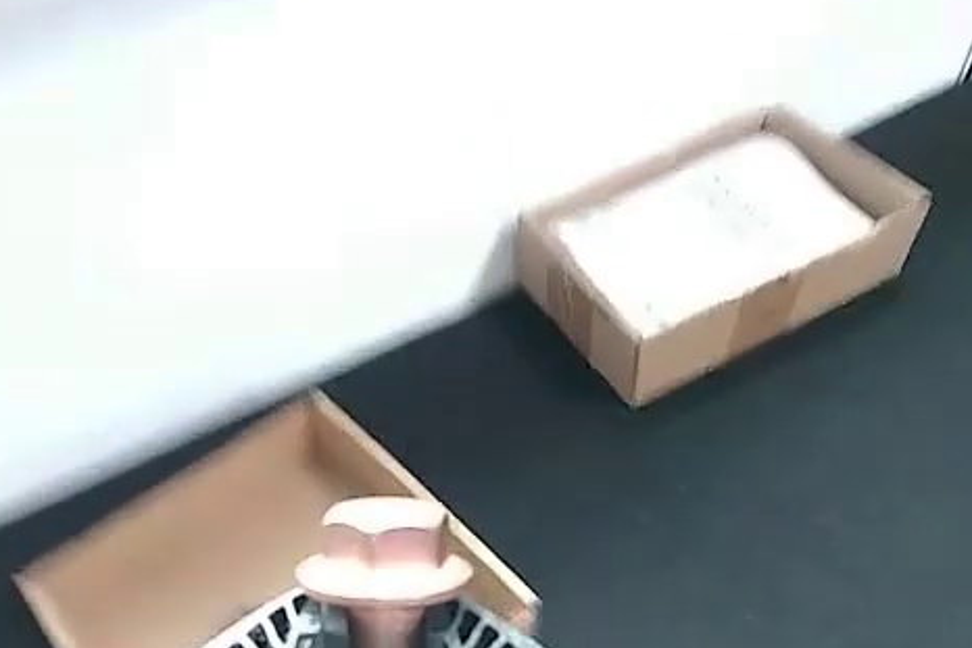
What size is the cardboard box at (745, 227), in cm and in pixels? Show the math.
Actual size ~ 20.5 cm
Endpoints: (557, 322), (879, 160)
Size in the image = sqrt((879 - 557)**2 + (322 - 160)**2) = 360 px
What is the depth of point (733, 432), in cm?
48.3
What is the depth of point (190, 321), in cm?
48.8
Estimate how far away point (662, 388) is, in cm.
50.2
